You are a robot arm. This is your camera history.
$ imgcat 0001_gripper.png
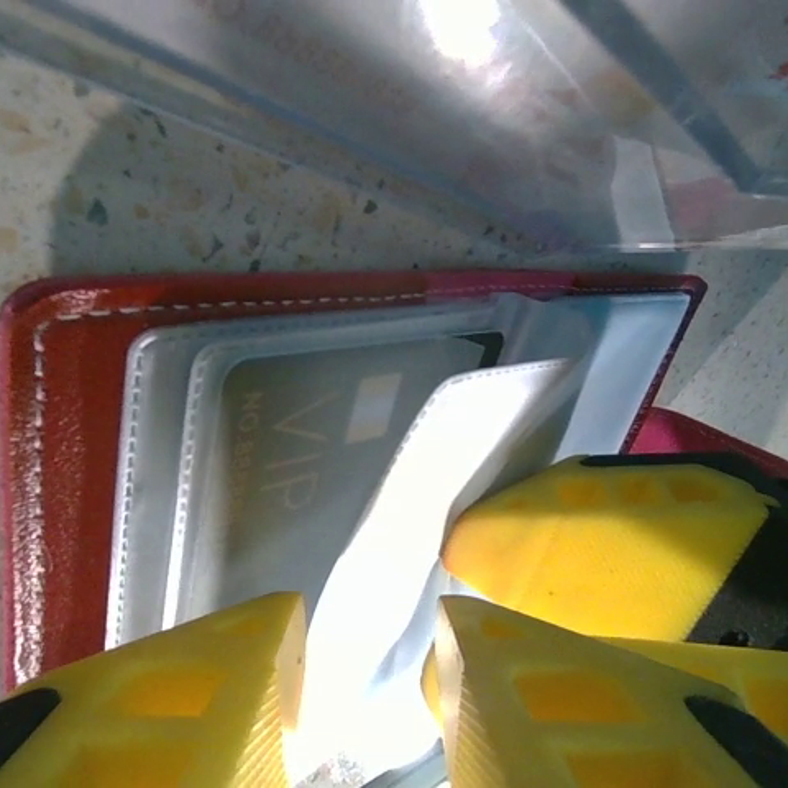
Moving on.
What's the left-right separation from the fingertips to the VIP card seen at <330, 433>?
6 millimetres to the left.

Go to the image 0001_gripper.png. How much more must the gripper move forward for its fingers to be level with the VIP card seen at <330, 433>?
12 millimetres.

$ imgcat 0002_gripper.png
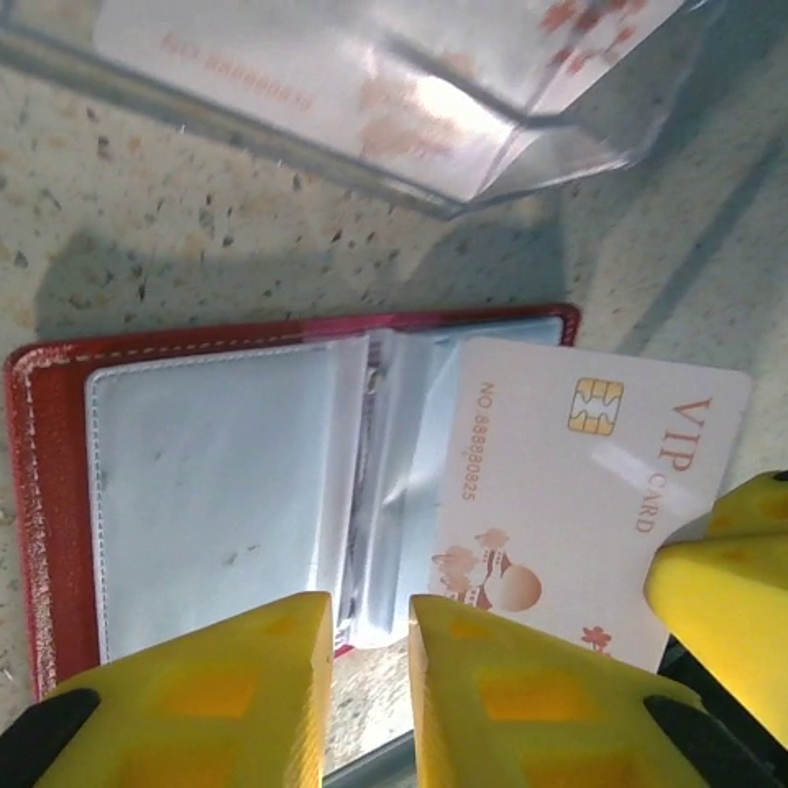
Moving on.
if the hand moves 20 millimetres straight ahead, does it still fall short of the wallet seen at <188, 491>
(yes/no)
Yes.

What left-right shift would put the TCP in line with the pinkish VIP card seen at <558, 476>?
39 millimetres to the right.

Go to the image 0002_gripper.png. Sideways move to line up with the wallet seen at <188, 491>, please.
37 millimetres to the left.

